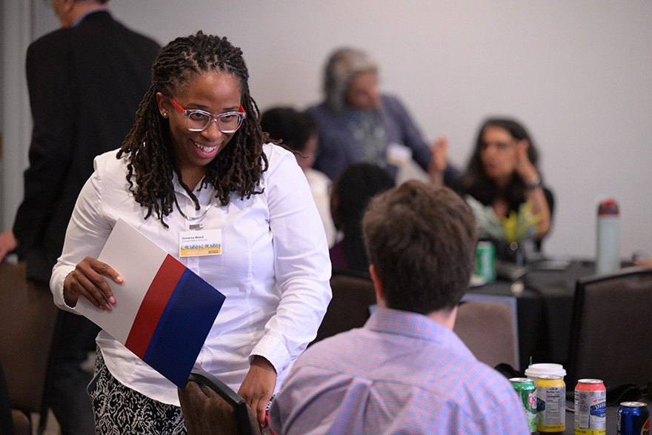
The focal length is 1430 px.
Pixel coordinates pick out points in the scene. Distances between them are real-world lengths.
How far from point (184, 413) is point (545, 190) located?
20.8 ft

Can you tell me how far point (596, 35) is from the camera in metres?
11.3

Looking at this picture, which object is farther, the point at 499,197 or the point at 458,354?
the point at 499,197

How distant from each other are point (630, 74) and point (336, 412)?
31.8 feet

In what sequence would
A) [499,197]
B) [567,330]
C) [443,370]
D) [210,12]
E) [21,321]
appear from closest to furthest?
[443,370]
[21,321]
[567,330]
[499,197]
[210,12]

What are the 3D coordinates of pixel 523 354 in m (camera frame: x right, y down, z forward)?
(0.82, 0.57, 5.94)

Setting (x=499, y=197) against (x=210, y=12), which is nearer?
(x=499, y=197)

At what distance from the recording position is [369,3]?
36.7ft

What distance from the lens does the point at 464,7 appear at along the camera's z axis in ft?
37.1

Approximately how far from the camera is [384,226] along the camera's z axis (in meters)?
2.08

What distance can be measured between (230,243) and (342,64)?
7.76 metres

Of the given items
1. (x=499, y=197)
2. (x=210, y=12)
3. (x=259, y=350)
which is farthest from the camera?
(x=210, y=12)

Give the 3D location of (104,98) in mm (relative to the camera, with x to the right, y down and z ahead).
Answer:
(-758, -408, 4895)

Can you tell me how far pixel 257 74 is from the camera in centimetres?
1089

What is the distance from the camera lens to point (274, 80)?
36.4ft

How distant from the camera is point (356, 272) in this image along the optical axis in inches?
191

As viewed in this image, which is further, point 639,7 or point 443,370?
point 639,7

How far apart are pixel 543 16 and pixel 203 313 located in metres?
8.94

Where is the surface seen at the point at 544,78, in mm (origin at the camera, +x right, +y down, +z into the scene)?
(1734, -1097, 11344)

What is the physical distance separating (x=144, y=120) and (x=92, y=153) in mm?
1760

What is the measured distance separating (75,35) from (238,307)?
85.1 inches

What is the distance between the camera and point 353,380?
2.05 meters

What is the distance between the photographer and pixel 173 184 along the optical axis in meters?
3.07
